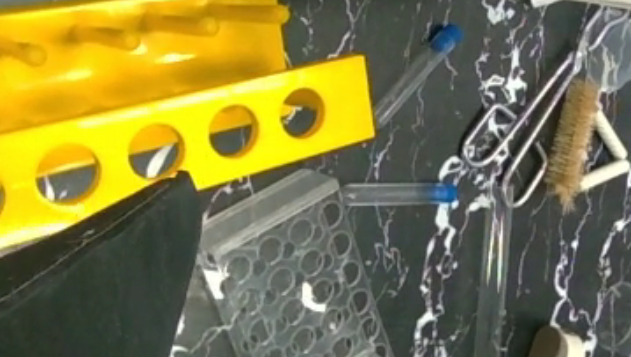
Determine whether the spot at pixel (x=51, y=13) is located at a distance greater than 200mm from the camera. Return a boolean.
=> True
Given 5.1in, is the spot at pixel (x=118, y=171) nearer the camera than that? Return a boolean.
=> False
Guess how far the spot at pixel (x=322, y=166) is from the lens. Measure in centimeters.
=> Close to 44.7cm.
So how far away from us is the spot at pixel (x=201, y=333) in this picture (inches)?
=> Roughly 16.8in from the viewpoint.
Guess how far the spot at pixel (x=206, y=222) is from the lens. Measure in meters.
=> About 0.412m from the camera.
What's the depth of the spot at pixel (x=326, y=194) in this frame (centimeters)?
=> It's about 40.8cm away.
